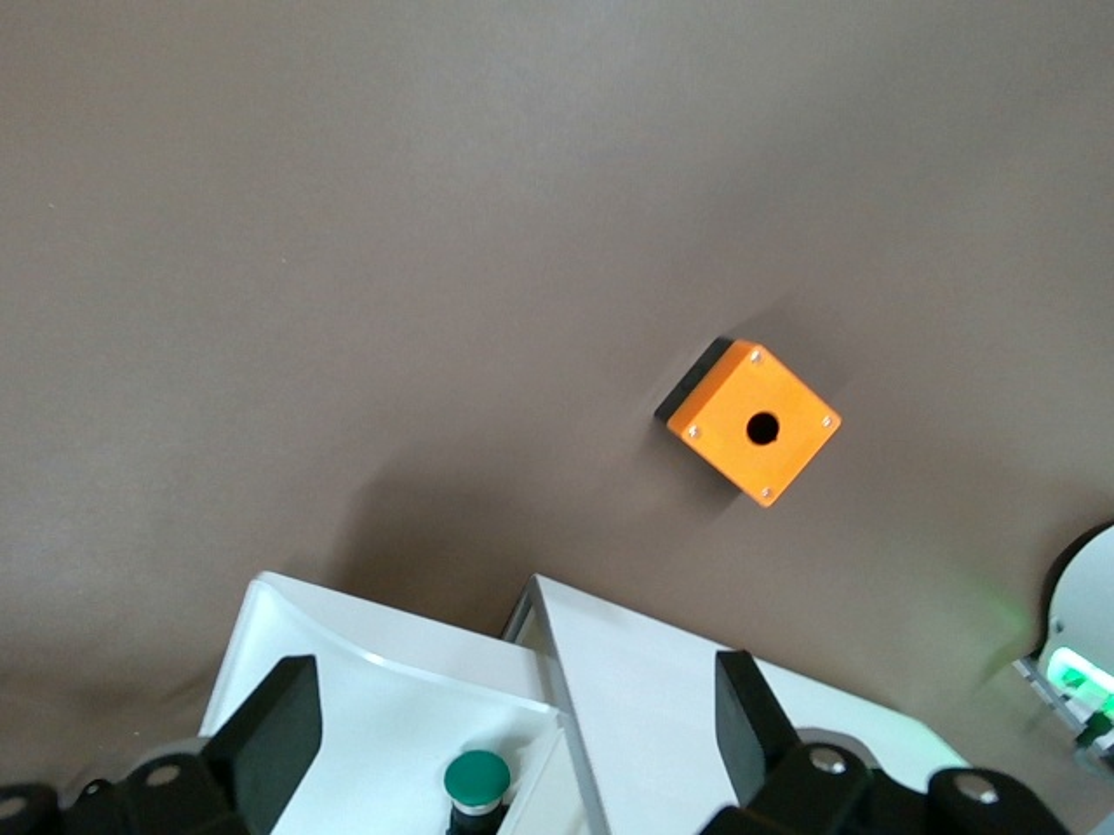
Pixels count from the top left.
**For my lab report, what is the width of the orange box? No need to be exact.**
10 centimeters

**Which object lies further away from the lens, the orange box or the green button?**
the orange box

